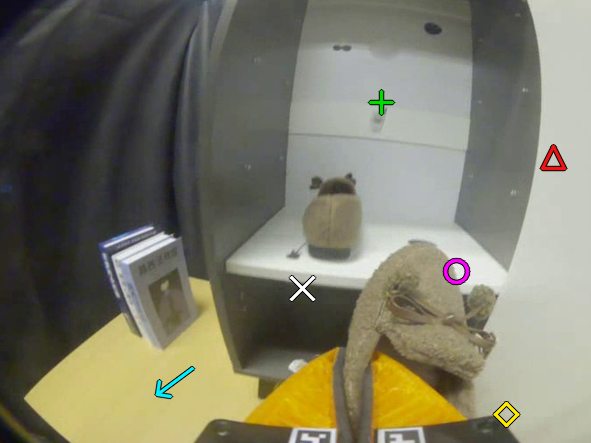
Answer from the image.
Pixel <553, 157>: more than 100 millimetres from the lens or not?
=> yes
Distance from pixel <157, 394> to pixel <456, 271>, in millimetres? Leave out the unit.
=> 575
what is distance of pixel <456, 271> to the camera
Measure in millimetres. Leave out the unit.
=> 293
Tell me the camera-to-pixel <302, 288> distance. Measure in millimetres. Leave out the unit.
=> 599
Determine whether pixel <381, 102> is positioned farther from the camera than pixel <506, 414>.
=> yes
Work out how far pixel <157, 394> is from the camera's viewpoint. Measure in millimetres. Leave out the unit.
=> 411
